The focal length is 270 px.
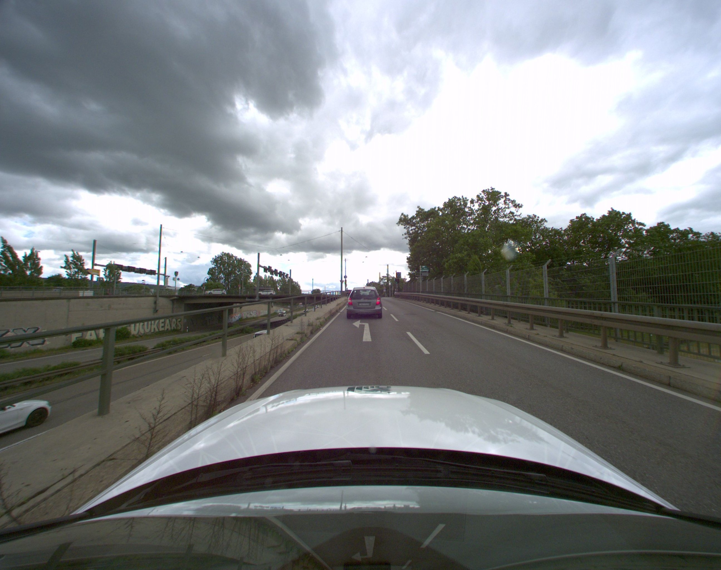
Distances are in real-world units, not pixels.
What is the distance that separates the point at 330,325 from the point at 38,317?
3722cm

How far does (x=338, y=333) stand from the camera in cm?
891

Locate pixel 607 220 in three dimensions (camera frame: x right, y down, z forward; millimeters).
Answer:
(44126, -11388, 49290)

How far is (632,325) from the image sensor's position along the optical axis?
5263mm

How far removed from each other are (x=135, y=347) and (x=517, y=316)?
93.2 feet

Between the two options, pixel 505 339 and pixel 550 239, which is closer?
pixel 505 339

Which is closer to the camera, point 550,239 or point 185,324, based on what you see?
point 550,239

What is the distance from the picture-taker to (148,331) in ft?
141

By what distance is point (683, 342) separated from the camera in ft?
16.6

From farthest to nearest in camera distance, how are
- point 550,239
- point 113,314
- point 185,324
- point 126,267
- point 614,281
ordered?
point 126,267, point 185,324, point 550,239, point 113,314, point 614,281

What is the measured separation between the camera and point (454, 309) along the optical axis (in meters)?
16.0

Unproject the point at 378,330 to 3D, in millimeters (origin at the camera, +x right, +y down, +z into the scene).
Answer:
(461, 1628, 9500)

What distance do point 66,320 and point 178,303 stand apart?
1909cm

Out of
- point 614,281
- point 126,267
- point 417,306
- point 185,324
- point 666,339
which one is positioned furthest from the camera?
point 126,267

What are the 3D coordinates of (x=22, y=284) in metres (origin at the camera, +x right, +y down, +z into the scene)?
(-46.21, 0.14, 36.34)

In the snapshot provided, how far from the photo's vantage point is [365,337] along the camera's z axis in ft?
26.7

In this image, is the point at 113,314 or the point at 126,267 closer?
the point at 113,314

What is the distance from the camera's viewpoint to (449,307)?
17602mm

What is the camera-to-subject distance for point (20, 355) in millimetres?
25938

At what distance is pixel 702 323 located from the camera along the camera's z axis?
4.18m

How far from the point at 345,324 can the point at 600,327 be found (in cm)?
788

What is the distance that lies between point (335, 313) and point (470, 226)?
29.3 metres

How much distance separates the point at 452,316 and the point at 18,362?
37431 millimetres
